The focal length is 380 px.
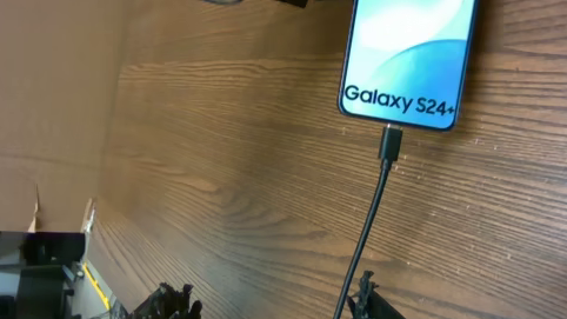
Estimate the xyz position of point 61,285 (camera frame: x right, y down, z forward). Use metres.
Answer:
(-1.787, 1.014, 2.990)

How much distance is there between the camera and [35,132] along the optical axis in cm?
72.6

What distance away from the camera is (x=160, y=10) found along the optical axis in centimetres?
70.1

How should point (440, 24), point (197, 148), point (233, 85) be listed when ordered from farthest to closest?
point (197, 148), point (233, 85), point (440, 24)

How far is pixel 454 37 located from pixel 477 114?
60 millimetres

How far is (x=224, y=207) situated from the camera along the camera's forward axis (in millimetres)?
471

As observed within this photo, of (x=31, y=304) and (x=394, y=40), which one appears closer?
(x=394, y=40)

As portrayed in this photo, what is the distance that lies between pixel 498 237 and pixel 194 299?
37.8 centimetres

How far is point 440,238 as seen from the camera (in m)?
0.274

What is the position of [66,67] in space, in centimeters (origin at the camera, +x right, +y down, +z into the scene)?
(-43.1, -18.2, 74.7)

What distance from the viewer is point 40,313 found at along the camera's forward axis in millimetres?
2891

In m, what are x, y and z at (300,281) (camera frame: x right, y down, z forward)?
(0.016, 0.117, 0.364)

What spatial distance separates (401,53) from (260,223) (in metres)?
0.242

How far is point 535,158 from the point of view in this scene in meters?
0.239

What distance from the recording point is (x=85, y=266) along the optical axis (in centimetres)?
298.6

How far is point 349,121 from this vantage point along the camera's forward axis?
0.348 meters

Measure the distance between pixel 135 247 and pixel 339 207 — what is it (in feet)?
1.441

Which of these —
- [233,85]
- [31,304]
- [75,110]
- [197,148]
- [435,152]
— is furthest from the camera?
[31,304]

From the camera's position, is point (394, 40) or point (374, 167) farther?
point (374, 167)

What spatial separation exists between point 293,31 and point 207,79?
17.1cm

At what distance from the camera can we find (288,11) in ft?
1.417

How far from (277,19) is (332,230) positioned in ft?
0.826

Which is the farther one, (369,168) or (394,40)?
(369,168)
